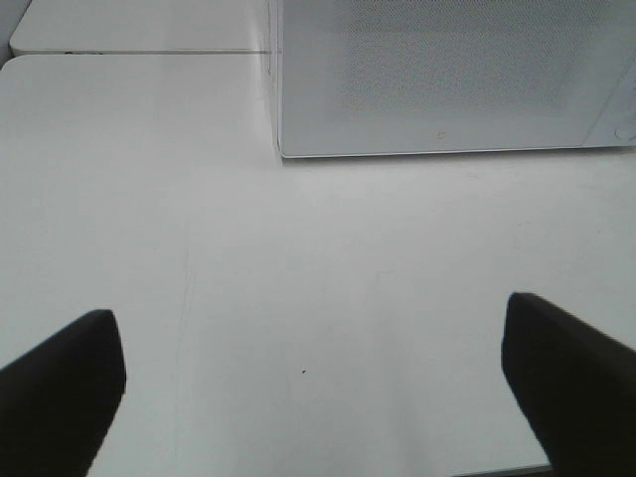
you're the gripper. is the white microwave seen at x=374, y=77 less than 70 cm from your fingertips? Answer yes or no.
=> yes
